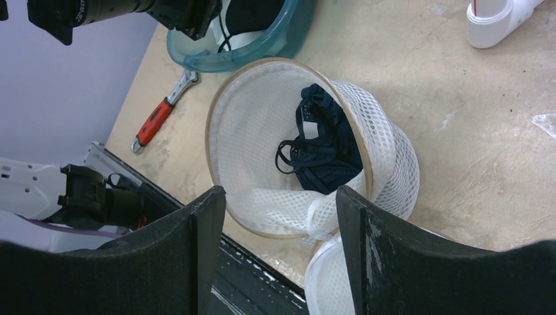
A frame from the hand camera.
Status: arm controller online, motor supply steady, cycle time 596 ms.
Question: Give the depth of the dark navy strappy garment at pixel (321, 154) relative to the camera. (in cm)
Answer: 32.0

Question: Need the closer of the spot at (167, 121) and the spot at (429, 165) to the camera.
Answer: spot at (429, 165)

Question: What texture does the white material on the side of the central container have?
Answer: A mesh or netted texture

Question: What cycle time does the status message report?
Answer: The status message reports a cycle time of 596 ms.

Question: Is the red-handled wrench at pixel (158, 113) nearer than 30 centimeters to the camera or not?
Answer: No

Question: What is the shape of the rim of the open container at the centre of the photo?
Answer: The rim is round.

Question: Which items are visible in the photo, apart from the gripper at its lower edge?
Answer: White mesh containers, dark strappy fabric, a wrench, a teal tub, a white container and robotic arm parts

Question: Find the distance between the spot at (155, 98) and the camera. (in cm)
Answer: 60.1

